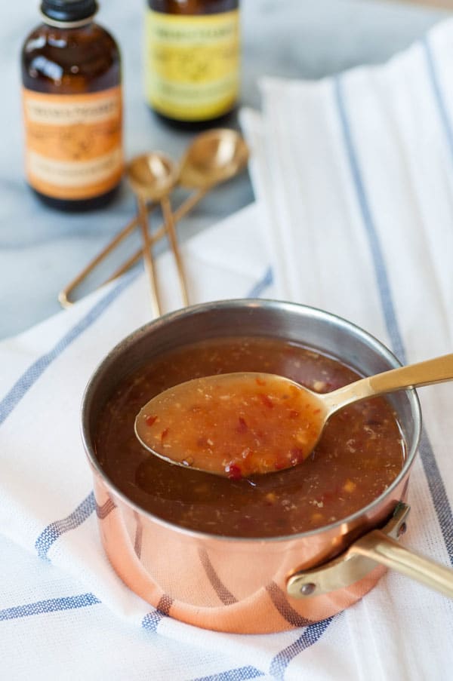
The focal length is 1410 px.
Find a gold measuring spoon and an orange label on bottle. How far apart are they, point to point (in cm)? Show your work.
Gold measuring spoon: pixel (192, 175), depth: about 57.2 cm
Orange label on bottle: pixel (74, 143), depth: about 53.2 cm
Offset in the image plane: about 4.4 cm
Depth offset = 57.2 - 53.2 = 4.0 cm
Straight-line distance = sqrt(offset in the image plane^2 + depth offset^2) = sqrt(4.4^2 + 4.0^2) = 5.9 cm
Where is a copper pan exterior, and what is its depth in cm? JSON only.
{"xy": [238, 562], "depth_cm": 38.3}
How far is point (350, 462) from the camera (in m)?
0.42
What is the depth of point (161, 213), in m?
0.56
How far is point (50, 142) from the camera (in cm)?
53.2
